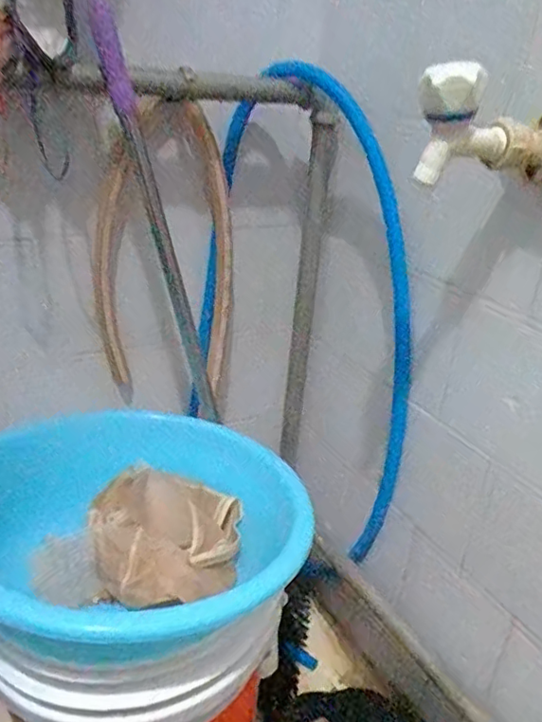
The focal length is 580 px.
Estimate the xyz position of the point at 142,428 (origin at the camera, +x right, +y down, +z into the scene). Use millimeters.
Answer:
(-157, 83, 706)

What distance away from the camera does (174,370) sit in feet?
2.74

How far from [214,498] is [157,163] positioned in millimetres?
382

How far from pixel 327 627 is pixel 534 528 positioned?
1.416 ft

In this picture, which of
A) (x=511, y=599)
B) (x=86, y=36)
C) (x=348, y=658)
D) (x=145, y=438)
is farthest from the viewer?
(x=348, y=658)

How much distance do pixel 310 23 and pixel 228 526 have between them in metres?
0.65

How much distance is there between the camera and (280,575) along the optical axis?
46.6 centimetres

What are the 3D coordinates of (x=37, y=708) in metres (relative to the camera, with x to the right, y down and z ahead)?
(-0.194, 0.289, 0.481)

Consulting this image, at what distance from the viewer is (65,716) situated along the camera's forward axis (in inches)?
18.56

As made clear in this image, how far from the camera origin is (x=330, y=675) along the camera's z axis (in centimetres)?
85.1

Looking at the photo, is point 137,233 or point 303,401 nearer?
point 137,233

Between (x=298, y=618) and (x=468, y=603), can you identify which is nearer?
(x=468, y=603)

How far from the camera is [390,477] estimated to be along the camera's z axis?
0.73 meters

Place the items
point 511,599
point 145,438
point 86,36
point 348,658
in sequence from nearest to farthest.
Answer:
point 86,36 → point 511,599 → point 145,438 → point 348,658

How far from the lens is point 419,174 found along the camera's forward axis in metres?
0.43

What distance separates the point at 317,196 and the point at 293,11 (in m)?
0.24

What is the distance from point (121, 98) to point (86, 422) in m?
0.35

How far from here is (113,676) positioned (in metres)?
0.45

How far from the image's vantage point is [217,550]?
23.49 inches

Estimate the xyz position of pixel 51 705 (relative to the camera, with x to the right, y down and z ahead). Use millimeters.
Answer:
(-178, 279, 469)

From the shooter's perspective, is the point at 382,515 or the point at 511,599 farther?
the point at 382,515

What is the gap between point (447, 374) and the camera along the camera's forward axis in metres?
0.62

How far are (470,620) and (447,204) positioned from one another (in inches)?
18.00
